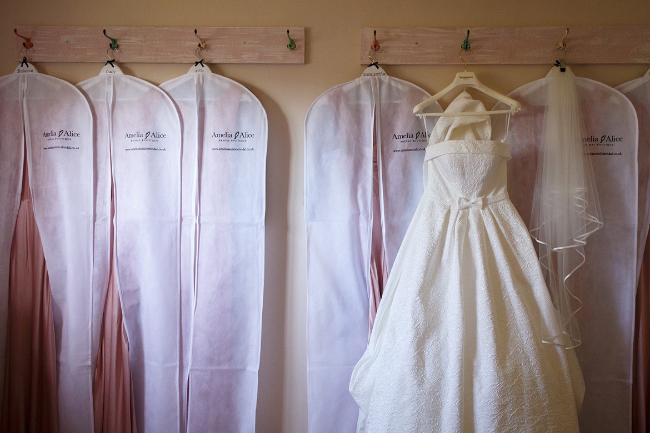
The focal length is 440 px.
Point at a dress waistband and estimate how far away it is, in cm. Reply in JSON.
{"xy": [478, 201], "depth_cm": 164.2}
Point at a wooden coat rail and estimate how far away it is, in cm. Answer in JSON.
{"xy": [163, 43], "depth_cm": 188.2}
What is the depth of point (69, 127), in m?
1.885
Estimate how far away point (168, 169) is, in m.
1.877
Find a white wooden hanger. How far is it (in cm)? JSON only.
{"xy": [467, 83], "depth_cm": 177.7}
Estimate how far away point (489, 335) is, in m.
1.483
